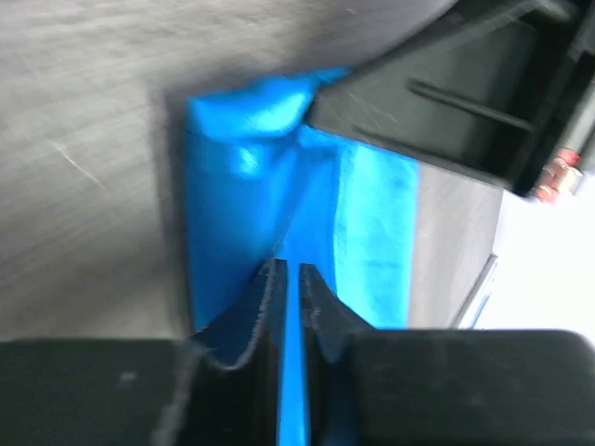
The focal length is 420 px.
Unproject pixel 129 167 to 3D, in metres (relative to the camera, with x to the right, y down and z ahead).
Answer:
(-0.043, -0.014, 0.107)

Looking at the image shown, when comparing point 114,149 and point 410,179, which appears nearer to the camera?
point 114,149

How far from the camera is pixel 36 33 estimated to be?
83 millimetres

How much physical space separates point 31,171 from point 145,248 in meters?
0.037

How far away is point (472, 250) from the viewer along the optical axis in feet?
1.646

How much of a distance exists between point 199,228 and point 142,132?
0.032 meters

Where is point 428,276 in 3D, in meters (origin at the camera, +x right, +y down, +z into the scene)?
(0.116, 0.047, 0.371)

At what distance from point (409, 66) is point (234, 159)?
68 mm

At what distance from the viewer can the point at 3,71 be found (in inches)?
3.15

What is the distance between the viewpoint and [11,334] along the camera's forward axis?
0.309ft

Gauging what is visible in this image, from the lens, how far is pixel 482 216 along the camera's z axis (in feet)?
1.650

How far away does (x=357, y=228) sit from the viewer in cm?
20.8

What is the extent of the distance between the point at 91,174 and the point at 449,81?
119 mm

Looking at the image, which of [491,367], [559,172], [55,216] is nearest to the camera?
[491,367]

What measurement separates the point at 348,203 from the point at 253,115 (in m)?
0.086

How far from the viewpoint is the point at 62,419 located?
30 mm

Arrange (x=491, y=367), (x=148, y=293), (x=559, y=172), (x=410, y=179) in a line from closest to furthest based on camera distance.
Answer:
(x=491, y=367) → (x=148, y=293) → (x=559, y=172) → (x=410, y=179)

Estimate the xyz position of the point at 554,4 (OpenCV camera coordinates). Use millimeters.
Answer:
(84, -72, 134)

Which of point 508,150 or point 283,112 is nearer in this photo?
point 283,112

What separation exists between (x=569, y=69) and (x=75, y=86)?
15.1 cm

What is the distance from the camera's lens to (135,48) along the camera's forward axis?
0.328 ft

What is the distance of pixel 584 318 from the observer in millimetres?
653

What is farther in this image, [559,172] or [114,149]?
[559,172]
